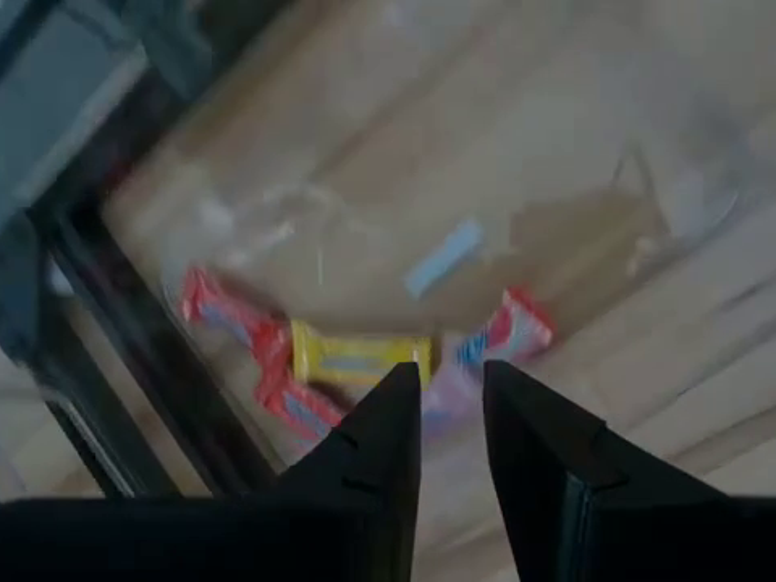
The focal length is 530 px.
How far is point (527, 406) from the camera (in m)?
0.081
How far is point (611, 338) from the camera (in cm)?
19.9
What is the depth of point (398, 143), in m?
0.215
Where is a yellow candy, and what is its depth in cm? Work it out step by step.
Pixel: (337, 361)
Endpoints: (356, 385), (362, 337)
Apparent size = sqrt((362 - 356)**2 + (385 - 337)**2) = 48 px
True size ~ 2.0 cm
Distance = focal length * true size / apparent size = 530 * 2.0 / 48 = 22.1 cm
